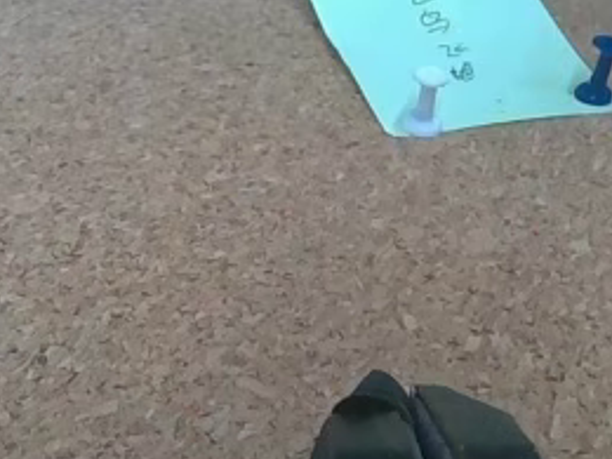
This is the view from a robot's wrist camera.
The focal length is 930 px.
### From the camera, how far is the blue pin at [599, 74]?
184mm

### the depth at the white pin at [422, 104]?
178mm

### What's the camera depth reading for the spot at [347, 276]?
140mm

